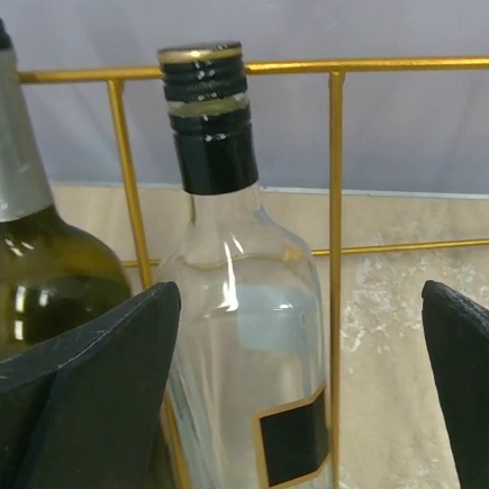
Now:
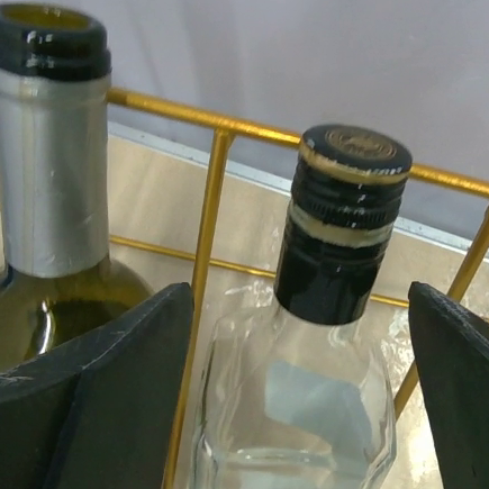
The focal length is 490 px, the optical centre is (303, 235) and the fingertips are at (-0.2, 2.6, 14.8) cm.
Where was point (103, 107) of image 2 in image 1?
[16, 79]
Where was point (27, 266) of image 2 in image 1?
out of view
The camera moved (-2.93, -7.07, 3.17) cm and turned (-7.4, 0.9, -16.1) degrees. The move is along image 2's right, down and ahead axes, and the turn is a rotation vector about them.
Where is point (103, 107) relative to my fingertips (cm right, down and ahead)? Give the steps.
Same point in image 1: (16, 79)
Lens distortion: small
Corrected for the turn = (16, 79) rotated by (7.4, -0.9, 16.1) degrees = (55, -77)
Shift in y = -77 - 107 = -184 px
Pixels from centre = -77 - 235 = -312 px
Depth = (focal length * move down - pixels from centre * move ahead) / shift = (490 * (-7.07) - (-312) * 3.17) / (-184) = (-3464.3 - (-989.04)) / (-184) = -2475.26 / (-184) = 13.5 cm
Right of the camera = (x - centre x) * depth / focal length = (103 - 303) * 13.5 / 490 = -5.5 cm
Down from the camera = (y - centre y) * depth / focal length = (107 - 235) * 13.5 / 490 = -3.5 cm
Offset = (right, down, depth) - fingertips = (-5.5, -3.5, 13.5) - (-0.2, 2.6, 14.8) = (-5.3, -6.1, -1.3) cm
Between the fingers? no
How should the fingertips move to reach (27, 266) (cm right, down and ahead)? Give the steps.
Same point in image 1: out of view, so can't triangulate
Depth ~ 14.0 cm
Right of the camera = (x - centre x) * depth / focal length = (27 - 303) * 14.0 / 490 = -7.9 cm
Down from the camera = (y - centre y) * depth / focal length = (266 - 235) * 14.0 / 490 = 0.9 cm
Offset = (right, down, depth) - fingertips = (-7.9, 0.9, 14.0) - (-0.2, 2.6, 14.8) = (-7.7, -1.7, -0.8) cm
Between the fingers? no
